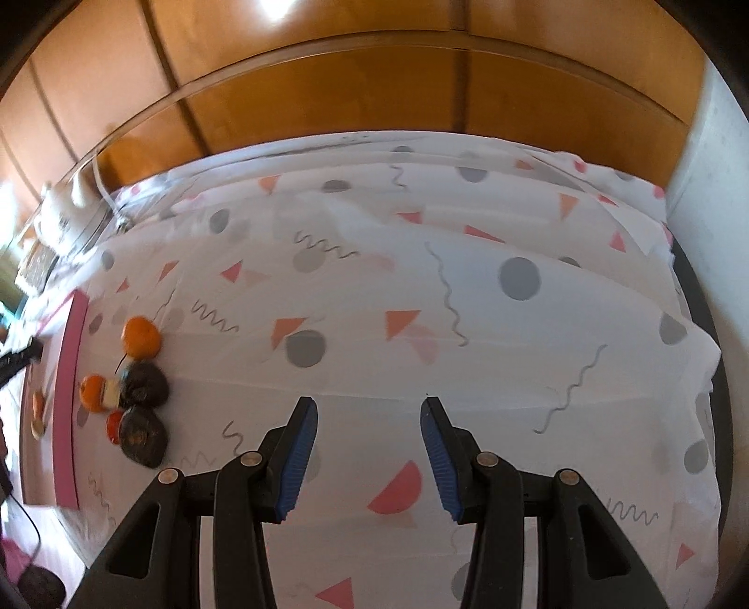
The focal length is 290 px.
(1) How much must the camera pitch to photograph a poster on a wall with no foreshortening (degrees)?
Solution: 56°
